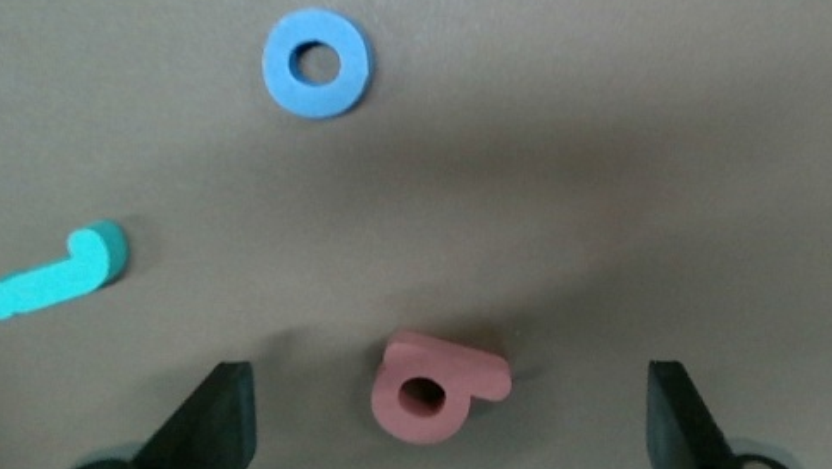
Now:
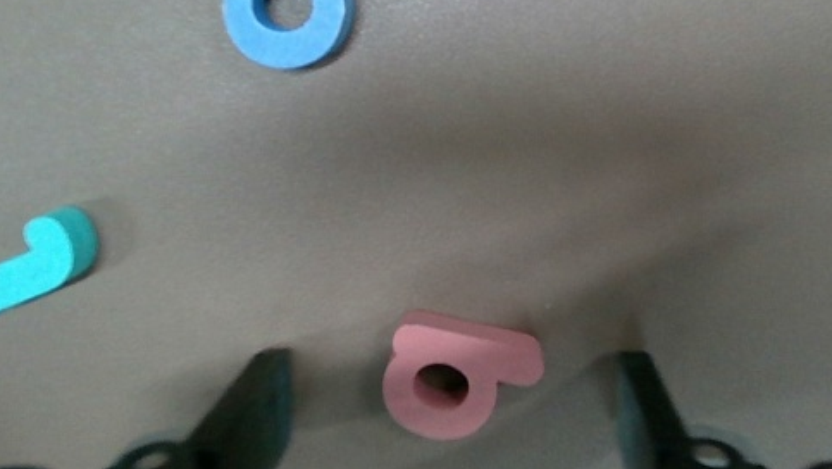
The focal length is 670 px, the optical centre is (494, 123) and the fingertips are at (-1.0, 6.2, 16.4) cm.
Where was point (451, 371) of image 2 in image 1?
[431, 385]
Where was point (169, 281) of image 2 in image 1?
[189, 291]
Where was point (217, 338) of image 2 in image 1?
[227, 344]
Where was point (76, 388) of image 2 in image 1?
[95, 382]
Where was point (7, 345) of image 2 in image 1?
[38, 340]
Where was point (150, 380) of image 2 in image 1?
[162, 378]
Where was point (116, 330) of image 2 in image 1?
[136, 331]
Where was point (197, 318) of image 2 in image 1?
[210, 326]
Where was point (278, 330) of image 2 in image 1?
[281, 340]
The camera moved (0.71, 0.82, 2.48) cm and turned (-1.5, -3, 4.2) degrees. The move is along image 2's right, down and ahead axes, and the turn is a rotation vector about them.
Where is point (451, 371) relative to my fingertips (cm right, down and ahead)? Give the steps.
In image 1: (431, 385)
Lens distortion: small
Without the rotation = (431, 385) rotated by (1.5, 3, -4.2) degrees = (485, 367)
Parallax in x = 485 − 451 = 34 px
Pixels from centre = 485 − 494 = -9 px
Depth = (focal length × move right − pixels from centre × move ahead) / parallax = (670 × 0.71 − (-9) × 2.48) / 34 = (475.7 − (-22.32)) / 34 = 498.02 / 34 = 14.6 cm
Right of the camera = (x − centre x) × depth / focal length = (451 − 494) × 14.6 / 670 = -0.9 cm
Down from the camera = (y − centre y) × depth / focal length = (371 − 123) × 14.6 / 670 = 5.4 cm
From the fingertips = (right, down, depth) − fingertips = (-0.9, 5.4, 14.6) − (-1.0, 6.2, 16.4) = (0.1, -0.8, -1.8) cm
Between the fingers? yes
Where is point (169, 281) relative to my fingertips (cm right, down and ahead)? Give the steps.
In image 1: (189, 291)
Lens distortion: small
Without the rotation = (189, 291) rotated by (1.5, 3, -4.2) degrees = (244, 289)
Parallax in x = 244 − 169 = 75 px
Pixels from centre = 244 − 494 = -250 px
Depth = (focal length × move right − pixels from centre × move ahead) / parallax = (670 × 0.71 − (-250) × 2.48) / 75 = (475.7 − (-620)) / 75 = 1095.7 / 75 = 14.6 cm
Right of the camera = (x − centre x) × depth / focal length = (169 − 494) × 14.6 / 670 = -7.1 cm
Down from the camera = (y − centre y) × depth / focal length = (281 − 123) × 14.6 / 670 = 3.4 cm
From the fingertips = (right, down, depth) − fingertips = (-7.1, 3.4, 14.6) − (-1.0, 6.2, 16.4) = (-6.1, -2.8, -1.8) cm
Between the fingers? no
